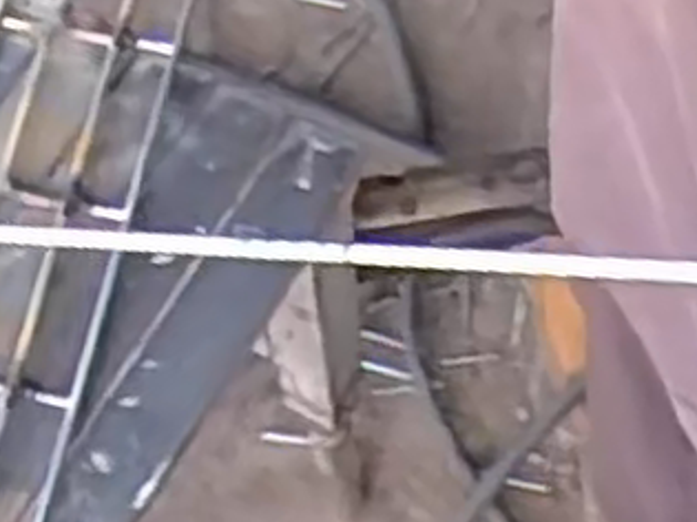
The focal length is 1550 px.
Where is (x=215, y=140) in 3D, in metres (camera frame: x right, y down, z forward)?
(-0.038, -0.034, 0.444)

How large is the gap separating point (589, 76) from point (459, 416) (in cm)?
44.3

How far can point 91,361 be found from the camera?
41.9cm

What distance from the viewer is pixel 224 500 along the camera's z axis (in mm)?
803

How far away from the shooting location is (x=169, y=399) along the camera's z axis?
0.415 m

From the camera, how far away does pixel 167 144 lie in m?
0.444

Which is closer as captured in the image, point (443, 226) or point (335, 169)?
point (335, 169)

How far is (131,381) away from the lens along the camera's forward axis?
41.8cm

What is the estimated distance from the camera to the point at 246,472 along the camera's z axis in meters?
0.806

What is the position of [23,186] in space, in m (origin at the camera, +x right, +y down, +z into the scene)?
(-0.090, -0.021, 0.436)

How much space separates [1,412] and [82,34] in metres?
0.116

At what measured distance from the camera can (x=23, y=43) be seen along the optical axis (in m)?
0.460

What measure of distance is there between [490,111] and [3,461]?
0.532 metres

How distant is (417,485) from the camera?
80.5 cm

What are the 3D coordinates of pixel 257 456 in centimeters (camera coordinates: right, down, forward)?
(-4.7, 10.1, 80.7)

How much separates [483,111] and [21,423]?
52.5cm

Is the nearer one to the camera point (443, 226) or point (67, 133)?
point (67, 133)

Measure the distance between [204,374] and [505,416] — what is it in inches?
16.59

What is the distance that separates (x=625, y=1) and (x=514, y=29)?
525 millimetres

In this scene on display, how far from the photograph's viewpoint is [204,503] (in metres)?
0.802
